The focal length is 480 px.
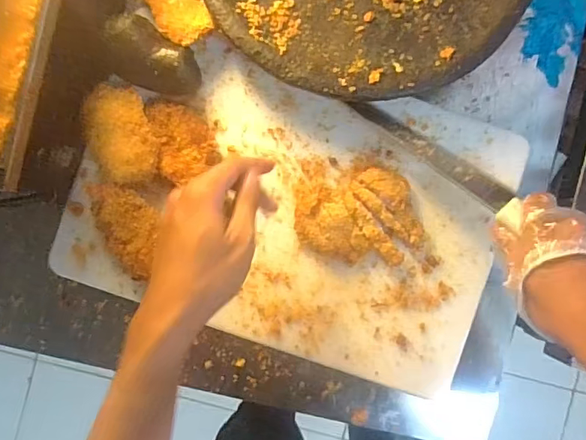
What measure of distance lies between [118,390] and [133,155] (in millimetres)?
241

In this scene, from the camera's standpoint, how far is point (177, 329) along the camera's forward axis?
0.320 m

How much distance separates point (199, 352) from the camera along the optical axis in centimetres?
52.6

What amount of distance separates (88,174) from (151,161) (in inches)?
2.89

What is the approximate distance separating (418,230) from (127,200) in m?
0.300

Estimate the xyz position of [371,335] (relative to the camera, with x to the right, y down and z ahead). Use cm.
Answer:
(8.4, 12.4, 51.9)

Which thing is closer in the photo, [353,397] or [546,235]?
[546,235]

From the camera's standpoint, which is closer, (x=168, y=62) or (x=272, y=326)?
(x=168, y=62)

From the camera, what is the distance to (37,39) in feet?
1.295

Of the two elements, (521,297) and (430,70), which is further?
(430,70)

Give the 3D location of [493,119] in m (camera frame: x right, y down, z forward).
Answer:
(0.213, -0.107, 0.514)

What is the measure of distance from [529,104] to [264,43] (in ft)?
0.943

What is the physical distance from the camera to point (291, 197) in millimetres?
523

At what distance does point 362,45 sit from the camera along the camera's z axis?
1.541 ft

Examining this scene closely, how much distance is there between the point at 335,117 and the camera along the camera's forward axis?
0.514 metres

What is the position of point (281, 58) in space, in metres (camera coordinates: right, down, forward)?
(-0.011, -0.153, 0.458)

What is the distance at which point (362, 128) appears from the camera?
0.515m

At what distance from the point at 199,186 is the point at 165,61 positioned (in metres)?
0.185

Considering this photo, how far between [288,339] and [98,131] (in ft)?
0.955

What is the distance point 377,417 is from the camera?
530 millimetres

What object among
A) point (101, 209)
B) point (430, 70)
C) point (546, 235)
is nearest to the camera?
point (546, 235)

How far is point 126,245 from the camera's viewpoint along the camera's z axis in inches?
19.54

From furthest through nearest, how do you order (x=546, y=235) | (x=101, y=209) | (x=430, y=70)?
(x=101, y=209) → (x=430, y=70) → (x=546, y=235)
